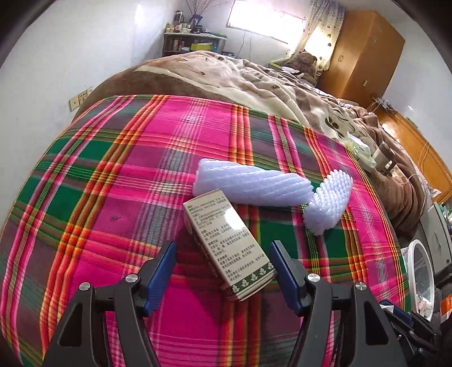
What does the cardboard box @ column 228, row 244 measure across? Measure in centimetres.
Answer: 3.1
